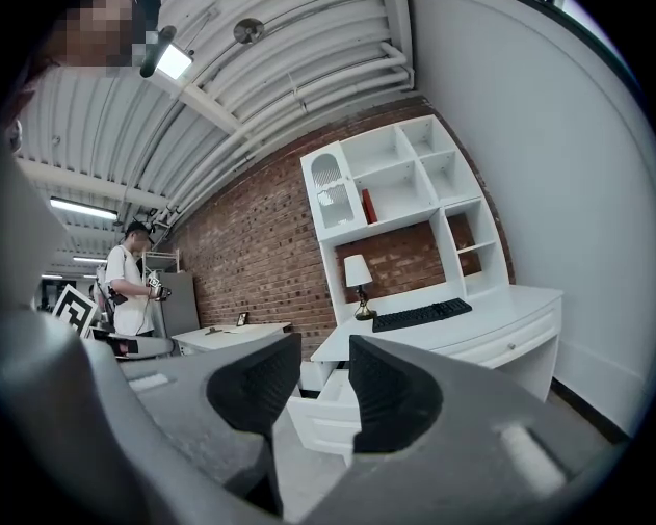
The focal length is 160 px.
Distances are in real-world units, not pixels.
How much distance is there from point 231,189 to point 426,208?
2093 millimetres

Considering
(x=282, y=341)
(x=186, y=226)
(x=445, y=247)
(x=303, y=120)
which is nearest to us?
(x=282, y=341)

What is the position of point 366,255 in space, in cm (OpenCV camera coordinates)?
(28.2, -5.3, 113.1)

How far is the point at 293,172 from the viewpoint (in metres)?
1.38

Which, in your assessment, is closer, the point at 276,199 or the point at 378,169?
the point at 378,169

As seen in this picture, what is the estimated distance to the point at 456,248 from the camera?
896 mm

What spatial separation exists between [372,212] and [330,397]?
933 mm

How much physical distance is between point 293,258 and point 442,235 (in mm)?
1109

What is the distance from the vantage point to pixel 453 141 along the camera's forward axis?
66.7 centimetres

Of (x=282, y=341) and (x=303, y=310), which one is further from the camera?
(x=303, y=310)

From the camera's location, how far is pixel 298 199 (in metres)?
1.35

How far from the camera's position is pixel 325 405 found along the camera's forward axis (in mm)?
292

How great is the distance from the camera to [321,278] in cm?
124.6

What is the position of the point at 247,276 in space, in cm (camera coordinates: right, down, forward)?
(-82.3, 14.1, 151.0)

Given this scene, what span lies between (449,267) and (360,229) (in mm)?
578

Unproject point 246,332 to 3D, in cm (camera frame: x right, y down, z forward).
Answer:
(-66.2, 57.3, 114.4)

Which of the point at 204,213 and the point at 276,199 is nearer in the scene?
the point at 276,199

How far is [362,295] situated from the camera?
92.7 cm

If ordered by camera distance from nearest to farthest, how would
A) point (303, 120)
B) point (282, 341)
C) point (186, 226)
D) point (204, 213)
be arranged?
1. point (282, 341)
2. point (303, 120)
3. point (204, 213)
4. point (186, 226)

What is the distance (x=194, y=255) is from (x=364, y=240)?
2381 millimetres

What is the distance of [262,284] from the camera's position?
1443mm

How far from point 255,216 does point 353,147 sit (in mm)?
1148

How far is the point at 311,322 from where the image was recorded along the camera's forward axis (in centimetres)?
125.9
